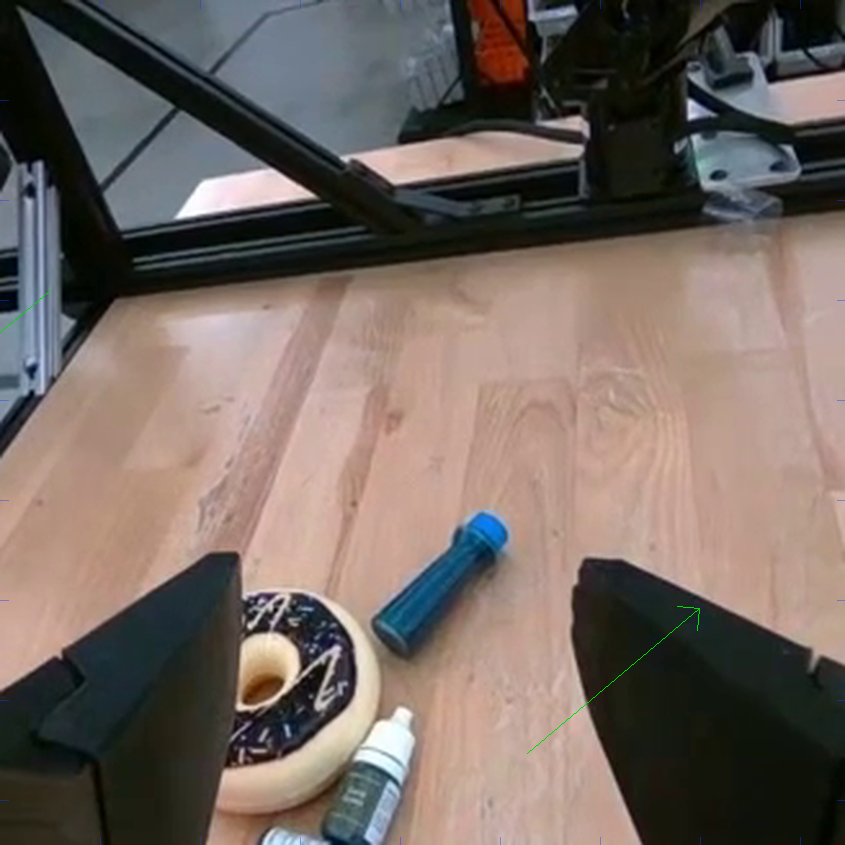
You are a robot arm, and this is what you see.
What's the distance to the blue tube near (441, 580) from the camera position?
0.311 m

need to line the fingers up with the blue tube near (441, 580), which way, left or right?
right

